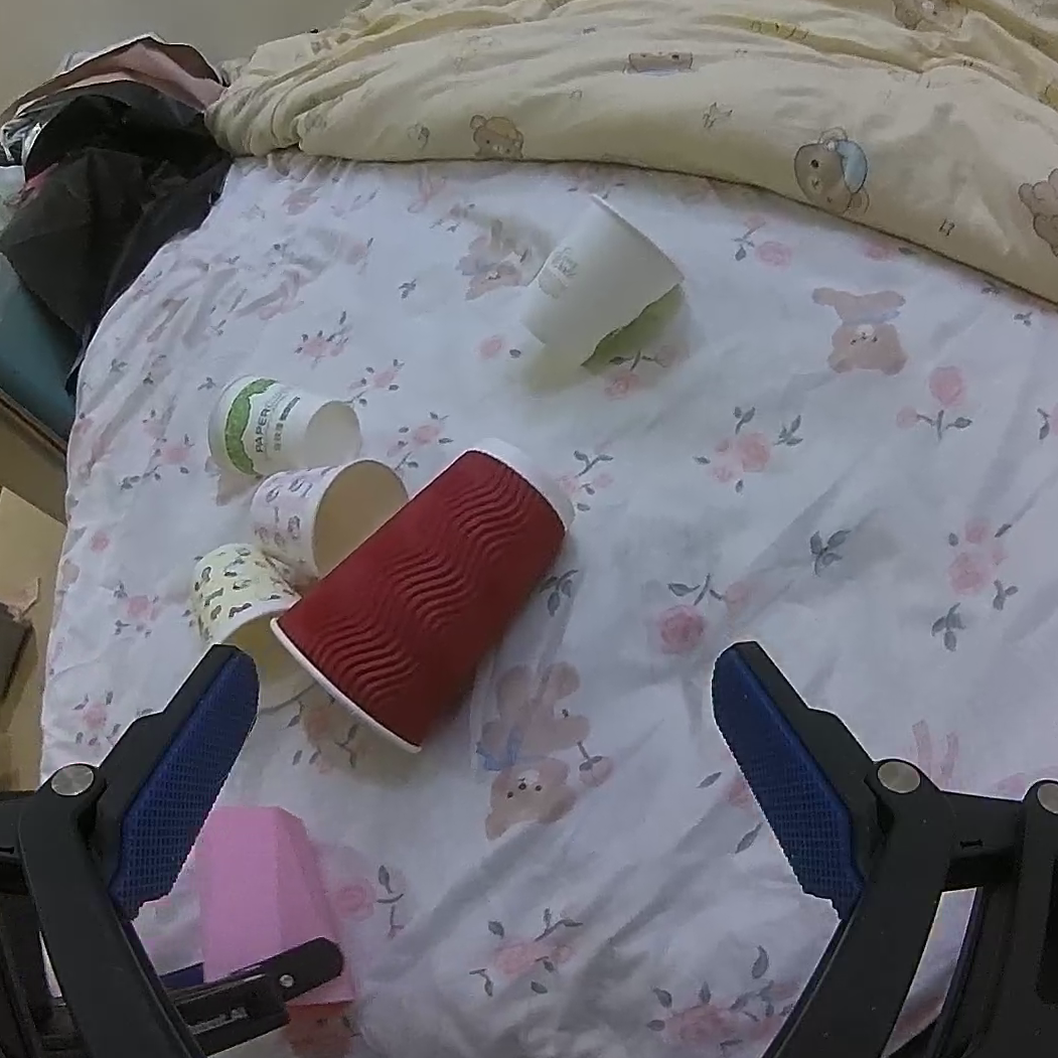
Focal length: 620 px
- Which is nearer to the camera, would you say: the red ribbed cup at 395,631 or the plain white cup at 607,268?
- the red ribbed cup
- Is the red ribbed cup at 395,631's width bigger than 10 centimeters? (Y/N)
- N
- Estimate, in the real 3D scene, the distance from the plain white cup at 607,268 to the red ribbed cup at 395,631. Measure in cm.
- about 21.0 centimeters
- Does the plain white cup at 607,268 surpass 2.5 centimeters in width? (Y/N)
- Y
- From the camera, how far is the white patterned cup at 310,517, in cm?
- about 29.0 centimeters
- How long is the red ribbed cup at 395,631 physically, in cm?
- about 12.3 centimeters
